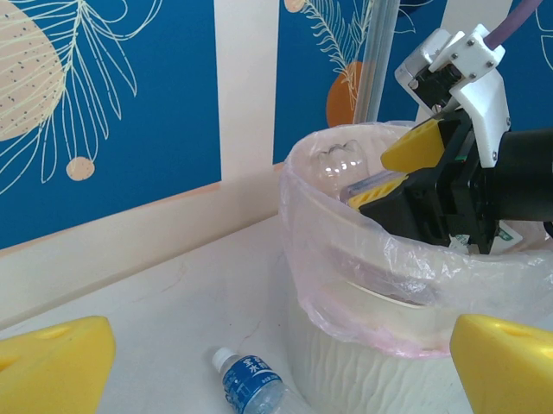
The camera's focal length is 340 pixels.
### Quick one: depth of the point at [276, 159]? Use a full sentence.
The camera's distance to the point at [276, 159] comes out to 71.7 cm.

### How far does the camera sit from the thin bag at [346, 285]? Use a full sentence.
The camera is separated from the thin bag at [346, 285] by 25.0 cm.

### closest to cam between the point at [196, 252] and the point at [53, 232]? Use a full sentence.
Of the point at [196, 252] and the point at [53, 232], nearest the camera position is the point at [53, 232].

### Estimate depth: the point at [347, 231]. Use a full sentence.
From where the picture was taken, the point at [347, 231] is about 23.3 cm away.

